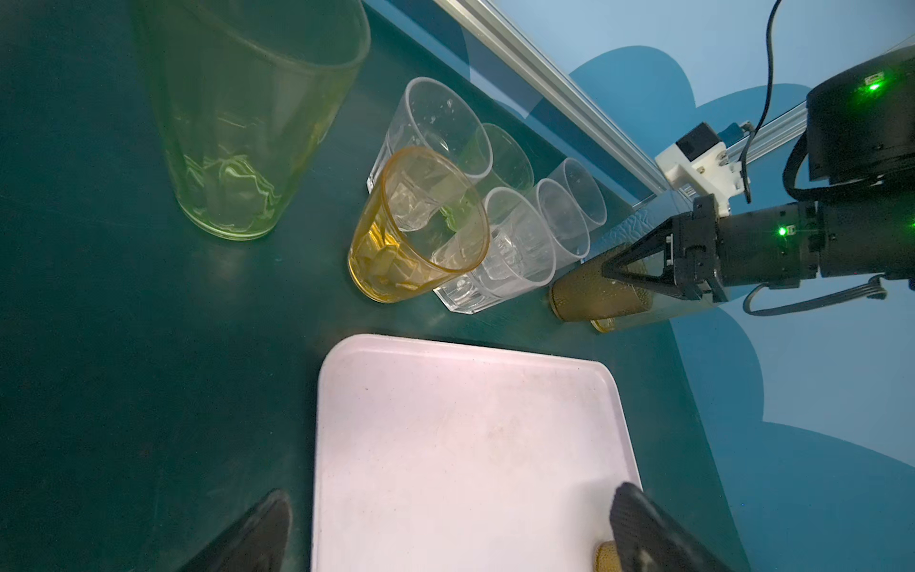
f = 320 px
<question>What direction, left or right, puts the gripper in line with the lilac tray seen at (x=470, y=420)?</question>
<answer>right</answer>
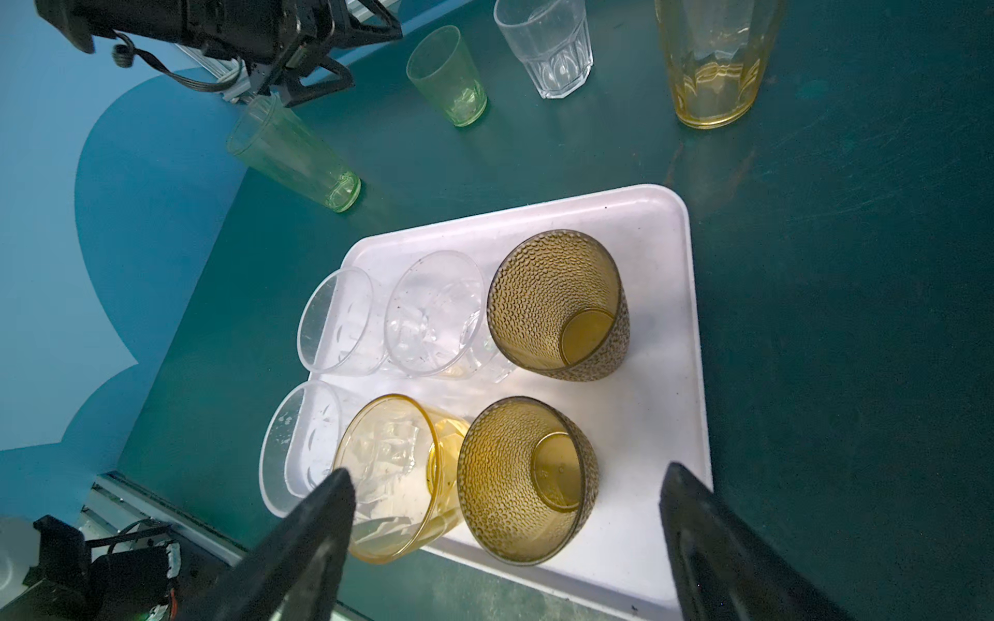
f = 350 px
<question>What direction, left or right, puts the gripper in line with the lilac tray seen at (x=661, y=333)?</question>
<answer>right</answer>
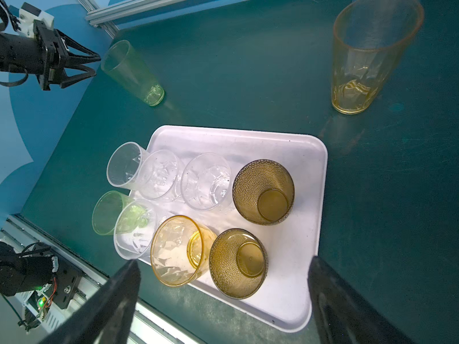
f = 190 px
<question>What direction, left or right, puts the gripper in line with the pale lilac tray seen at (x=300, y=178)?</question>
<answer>right</answer>
